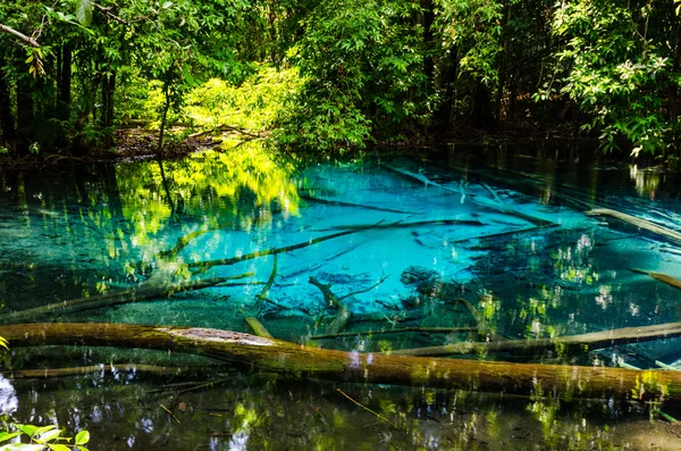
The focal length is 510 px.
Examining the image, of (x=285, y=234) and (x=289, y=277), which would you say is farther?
(x=285, y=234)

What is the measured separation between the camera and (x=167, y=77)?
9562 mm

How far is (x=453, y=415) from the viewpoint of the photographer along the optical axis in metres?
2.30

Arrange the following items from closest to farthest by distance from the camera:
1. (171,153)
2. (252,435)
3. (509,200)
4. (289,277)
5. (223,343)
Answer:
(252,435), (223,343), (289,277), (509,200), (171,153)

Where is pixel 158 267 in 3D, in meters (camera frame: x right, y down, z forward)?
(-1.52, 0.35, 4.25)

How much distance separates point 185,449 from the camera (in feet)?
6.77

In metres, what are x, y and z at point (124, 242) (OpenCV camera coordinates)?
(-2.09, 0.16, 4.95)

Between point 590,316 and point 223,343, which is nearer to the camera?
point 223,343

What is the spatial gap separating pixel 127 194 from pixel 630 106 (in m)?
7.04

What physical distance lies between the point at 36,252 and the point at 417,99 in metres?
9.62

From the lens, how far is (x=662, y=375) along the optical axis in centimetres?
235

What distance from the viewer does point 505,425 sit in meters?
2.23

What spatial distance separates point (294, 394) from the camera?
2467 millimetres

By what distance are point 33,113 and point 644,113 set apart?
32.2 feet

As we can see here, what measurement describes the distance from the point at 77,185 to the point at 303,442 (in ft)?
22.5

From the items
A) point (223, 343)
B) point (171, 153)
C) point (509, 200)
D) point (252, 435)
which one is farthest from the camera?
point (171, 153)

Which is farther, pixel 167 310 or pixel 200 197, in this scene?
pixel 200 197

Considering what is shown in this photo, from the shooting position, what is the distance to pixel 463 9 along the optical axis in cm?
1030

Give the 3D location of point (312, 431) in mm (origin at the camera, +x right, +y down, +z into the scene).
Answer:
(-120, 884, 2199)

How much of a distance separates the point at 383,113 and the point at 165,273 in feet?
29.2

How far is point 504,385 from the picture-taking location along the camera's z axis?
2402 millimetres

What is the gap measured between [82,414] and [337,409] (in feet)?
3.75

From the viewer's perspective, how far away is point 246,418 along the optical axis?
7.51ft
